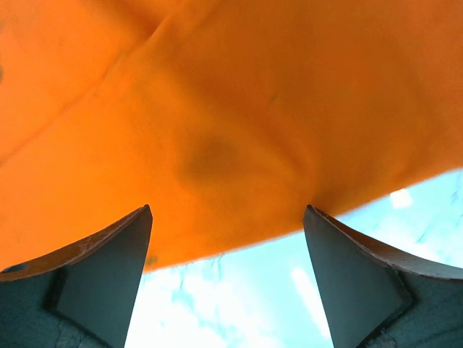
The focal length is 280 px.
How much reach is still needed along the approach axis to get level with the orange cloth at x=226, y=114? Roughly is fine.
Something like 4 centimetres.
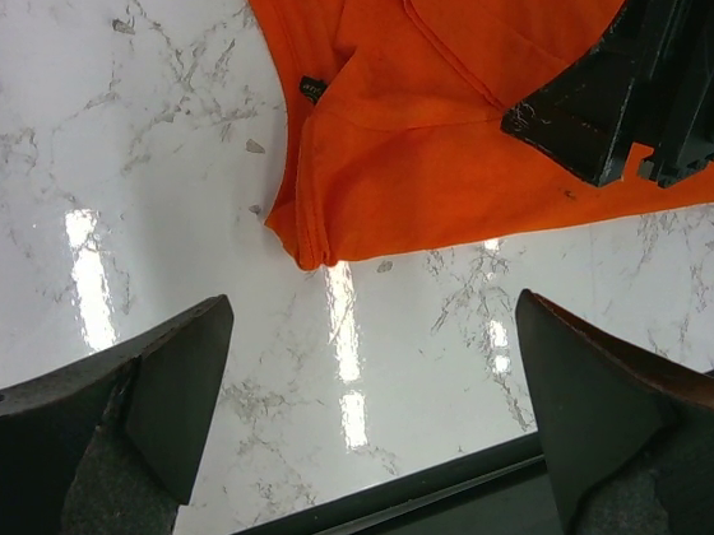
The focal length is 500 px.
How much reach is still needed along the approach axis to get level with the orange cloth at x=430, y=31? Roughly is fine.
Something like 21 centimetres.
